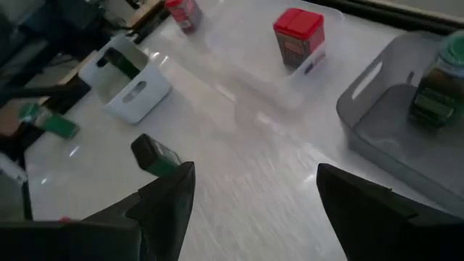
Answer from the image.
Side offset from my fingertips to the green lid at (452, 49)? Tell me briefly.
From here, 18.0 centimeters to the right.
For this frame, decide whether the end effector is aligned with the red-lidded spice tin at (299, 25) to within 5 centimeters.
no
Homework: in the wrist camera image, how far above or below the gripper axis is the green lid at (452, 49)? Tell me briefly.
Should be 5.2 centimeters up.
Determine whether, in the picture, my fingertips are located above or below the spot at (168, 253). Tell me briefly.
In the picture, the fingertips are above the spot at (168, 253).
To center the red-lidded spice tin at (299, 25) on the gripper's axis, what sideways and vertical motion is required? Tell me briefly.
Go 7.8 centimeters to the right and 8.0 centimeters up.
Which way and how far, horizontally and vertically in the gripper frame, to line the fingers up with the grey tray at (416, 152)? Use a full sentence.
Move the gripper 20.6 centimeters to the right and 6.6 centimeters down.
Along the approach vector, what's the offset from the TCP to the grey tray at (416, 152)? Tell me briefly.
15.8 centimeters.
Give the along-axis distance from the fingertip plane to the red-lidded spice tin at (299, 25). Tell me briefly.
I'd say 26.2 centimeters.
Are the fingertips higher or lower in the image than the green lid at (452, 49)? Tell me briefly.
In the image, the fingertips appear lower than the green lid at (452, 49).
